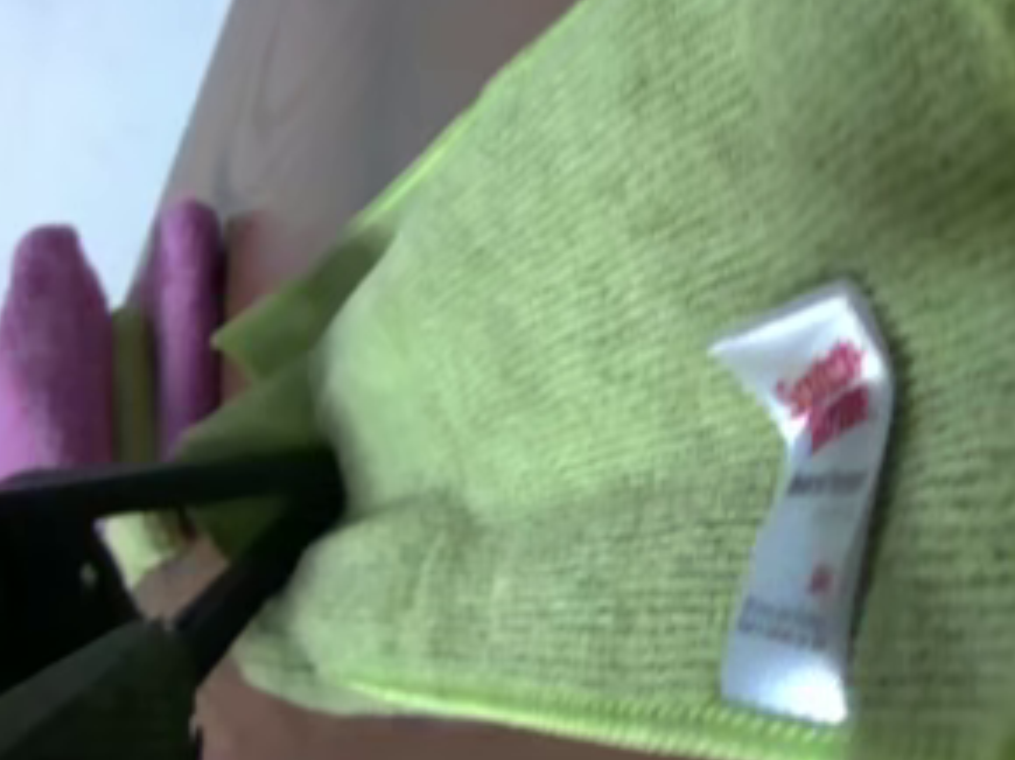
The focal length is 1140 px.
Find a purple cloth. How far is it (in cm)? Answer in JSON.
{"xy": [40, 429], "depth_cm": 46.2}
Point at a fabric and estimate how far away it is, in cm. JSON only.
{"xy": [943, 68], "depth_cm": 8.5}
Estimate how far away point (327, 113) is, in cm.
36.7
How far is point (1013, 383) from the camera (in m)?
0.09
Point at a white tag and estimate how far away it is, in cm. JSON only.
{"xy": [810, 362], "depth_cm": 10.9}
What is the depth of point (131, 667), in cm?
8.4
